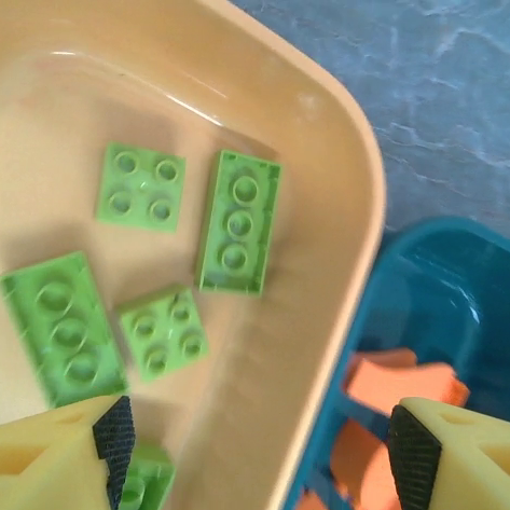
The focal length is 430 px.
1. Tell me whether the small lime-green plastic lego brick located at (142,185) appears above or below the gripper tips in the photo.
Above.
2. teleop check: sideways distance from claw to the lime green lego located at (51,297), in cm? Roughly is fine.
Left 8 centimeters.
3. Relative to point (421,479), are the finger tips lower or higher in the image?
Higher.
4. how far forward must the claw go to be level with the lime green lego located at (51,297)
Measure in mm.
73 millimeters.
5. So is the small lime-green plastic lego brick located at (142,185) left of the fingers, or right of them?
Left.
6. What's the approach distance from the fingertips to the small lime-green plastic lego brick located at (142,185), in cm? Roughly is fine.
10 centimeters.
